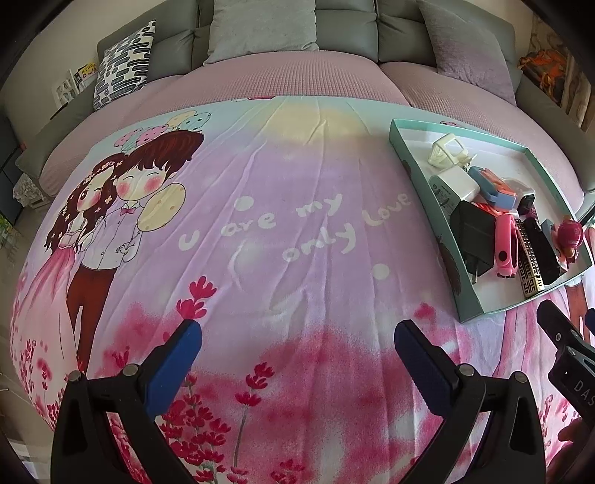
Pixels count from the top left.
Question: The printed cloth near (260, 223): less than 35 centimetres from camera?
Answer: yes

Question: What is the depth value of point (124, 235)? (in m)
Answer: 0.20

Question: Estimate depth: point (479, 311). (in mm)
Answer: 114

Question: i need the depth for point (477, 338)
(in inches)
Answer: 5

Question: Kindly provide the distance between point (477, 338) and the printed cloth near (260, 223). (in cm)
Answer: 21

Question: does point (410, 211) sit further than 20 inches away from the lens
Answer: no

